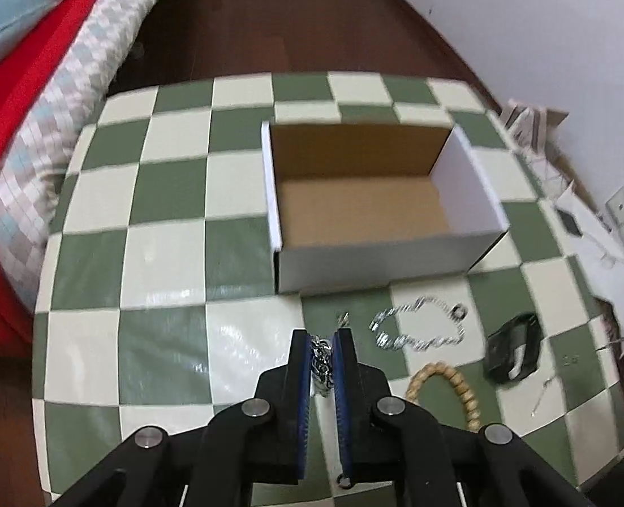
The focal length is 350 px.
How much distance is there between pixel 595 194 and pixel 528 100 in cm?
40.1

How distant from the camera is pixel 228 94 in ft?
1.245

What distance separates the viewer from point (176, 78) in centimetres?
106.7

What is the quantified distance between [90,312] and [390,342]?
0.243m

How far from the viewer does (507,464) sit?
5.4 cm

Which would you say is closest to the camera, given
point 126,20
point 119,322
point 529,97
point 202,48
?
point 119,322

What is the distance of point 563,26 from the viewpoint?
645mm

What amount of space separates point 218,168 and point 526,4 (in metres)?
1.154

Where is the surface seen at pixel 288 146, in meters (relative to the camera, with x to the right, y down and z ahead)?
(-0.020, -0.091, 0.285)

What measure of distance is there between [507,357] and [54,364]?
357 mm

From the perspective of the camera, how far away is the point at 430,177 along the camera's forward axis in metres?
0.339

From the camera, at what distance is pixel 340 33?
1.322 meters

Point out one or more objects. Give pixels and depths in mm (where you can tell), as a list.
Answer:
- heavy silver chain (321, 365)
- open cardboard box (373, 209): 313 mm
- fine silver bracelet (421, 328)

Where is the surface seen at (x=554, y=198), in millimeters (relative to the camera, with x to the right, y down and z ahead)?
(595, -134, 697)

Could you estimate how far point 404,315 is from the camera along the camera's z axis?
0.268 metres

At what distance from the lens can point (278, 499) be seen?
194 mm

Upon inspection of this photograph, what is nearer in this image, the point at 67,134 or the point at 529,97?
the point at 67,134

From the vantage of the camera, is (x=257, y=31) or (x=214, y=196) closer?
(x=214, y=196)
